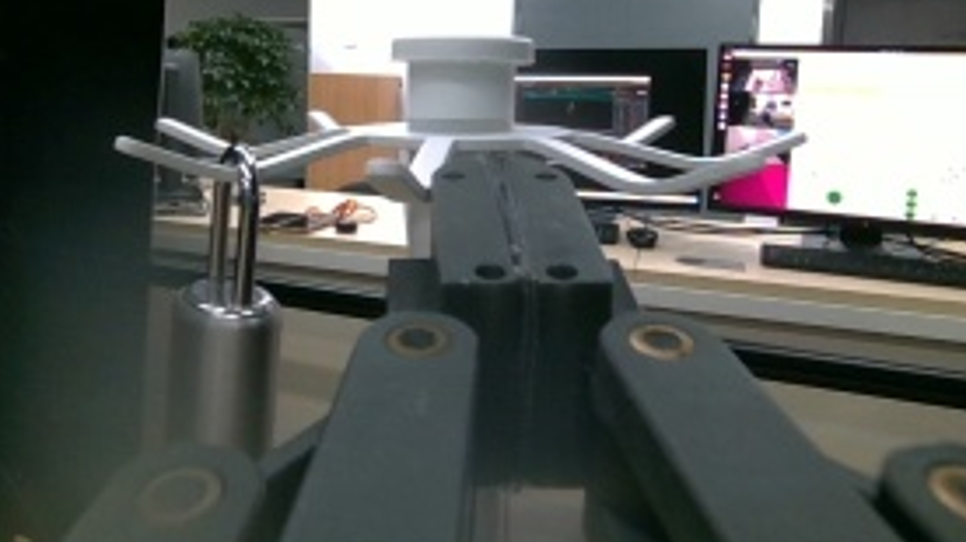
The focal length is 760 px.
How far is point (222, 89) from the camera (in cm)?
493.6
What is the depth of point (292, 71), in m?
5.198
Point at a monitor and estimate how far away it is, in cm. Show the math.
Pixel: (929, 159)
Opposite edges: (892, 229), (895, 51)
Size in pixels = √((895 − 892)² + (229 − 51)²) = 178 px
True size ≈ 34.4 cm
Depth = focal length × true size ÷ size in pixels = 760 × 34.4 ÷ 178 = 146.9 cm
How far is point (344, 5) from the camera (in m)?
5.164
